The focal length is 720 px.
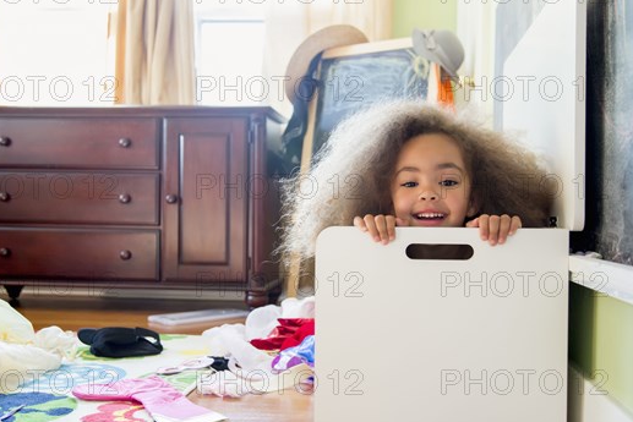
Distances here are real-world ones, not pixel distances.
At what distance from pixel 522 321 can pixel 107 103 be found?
260cm

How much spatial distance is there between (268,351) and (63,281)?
1.22 meters

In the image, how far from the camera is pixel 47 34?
335 centimetres

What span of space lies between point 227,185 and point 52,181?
686 mm

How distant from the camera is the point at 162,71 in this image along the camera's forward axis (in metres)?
3.10

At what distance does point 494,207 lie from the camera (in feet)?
4.28

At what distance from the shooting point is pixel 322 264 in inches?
42.6

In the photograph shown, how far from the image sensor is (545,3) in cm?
137

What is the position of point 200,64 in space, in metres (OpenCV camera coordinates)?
(-0.54, -0.69, 3.36)

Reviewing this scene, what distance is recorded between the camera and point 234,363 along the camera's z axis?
5.60 feet

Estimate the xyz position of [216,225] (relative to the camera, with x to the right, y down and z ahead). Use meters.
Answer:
(-0.37, 0.05, 2.68)

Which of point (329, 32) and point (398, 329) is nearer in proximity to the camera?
point (398, 329)

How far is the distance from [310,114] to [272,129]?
7.0 inches

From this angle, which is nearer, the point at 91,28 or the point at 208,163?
the point at 208,163

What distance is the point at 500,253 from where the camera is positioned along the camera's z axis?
1.05m

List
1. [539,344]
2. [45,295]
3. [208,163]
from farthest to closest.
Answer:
[45,295], [208,163], [539,344]

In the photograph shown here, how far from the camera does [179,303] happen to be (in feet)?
10.0

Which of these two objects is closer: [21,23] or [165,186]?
[165,186]

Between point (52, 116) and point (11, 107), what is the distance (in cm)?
16

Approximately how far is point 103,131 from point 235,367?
1.38m

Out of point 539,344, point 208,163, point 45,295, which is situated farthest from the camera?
point 45,295

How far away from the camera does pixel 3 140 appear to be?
2.77m

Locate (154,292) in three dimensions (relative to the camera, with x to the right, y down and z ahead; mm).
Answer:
(-730, 371, 3239)
